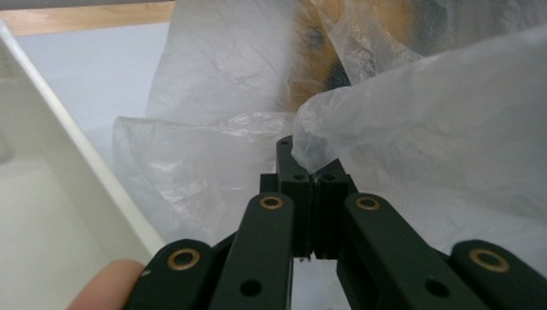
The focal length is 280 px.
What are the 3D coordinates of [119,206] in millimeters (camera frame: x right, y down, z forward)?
(-47, 16, 86)

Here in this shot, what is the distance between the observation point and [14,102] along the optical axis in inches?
5.90

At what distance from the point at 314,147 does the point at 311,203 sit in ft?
0.069

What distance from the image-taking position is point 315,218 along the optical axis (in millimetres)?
84

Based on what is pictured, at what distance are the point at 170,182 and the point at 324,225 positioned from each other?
0.116 metres

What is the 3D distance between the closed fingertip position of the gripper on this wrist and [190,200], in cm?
8.2

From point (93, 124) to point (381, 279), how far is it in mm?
223

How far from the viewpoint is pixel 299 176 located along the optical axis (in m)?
0.086

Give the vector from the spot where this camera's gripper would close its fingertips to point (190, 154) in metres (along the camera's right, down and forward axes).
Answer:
(-0.060, -0.007, 0.056)

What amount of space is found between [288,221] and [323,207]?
0.018 meters

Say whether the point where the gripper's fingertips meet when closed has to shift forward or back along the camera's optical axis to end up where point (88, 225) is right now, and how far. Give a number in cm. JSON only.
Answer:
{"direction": "forward", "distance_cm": 4.1}

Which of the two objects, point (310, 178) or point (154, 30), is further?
point (154, 30)

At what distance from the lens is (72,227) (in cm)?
15.3

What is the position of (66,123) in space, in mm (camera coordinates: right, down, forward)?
(-76, -11, 103)

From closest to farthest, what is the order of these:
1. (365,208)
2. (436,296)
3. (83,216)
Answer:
(436,296) < (365,208) < (83,216)

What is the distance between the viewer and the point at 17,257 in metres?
0.139

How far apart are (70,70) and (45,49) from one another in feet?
0.125

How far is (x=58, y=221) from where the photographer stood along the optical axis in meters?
0.154

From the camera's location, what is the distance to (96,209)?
0.122 metres

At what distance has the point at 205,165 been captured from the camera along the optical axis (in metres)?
0.166

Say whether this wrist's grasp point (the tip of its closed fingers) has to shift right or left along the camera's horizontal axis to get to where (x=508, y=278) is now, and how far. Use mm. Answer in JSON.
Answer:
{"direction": "right", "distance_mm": 33}

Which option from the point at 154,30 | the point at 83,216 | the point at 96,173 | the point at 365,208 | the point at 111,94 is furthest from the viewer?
the point at 154,30

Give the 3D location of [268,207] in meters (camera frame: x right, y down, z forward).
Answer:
(-0.001, 0.014, 0.074)

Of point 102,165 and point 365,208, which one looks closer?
point 365,208

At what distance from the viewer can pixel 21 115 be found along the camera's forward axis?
0.507 ft

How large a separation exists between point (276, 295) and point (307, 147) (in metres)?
0.056

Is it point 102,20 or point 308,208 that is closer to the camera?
point 308,208
